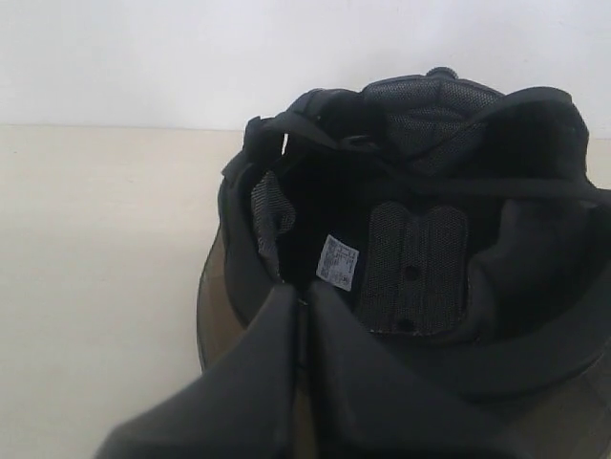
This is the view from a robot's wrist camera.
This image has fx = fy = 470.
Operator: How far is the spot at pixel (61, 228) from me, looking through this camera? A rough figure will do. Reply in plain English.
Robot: The camera sees the spot at pixel (61, 228) at a depth of 451 mm.
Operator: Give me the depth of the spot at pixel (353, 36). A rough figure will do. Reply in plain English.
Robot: The spot at pixel (353, 36) lies at roughly 571 mm from the camera.
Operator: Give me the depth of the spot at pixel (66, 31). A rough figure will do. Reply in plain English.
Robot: In this image, the depth of the spot at pixel (66, 31) is roughly 569 mm.
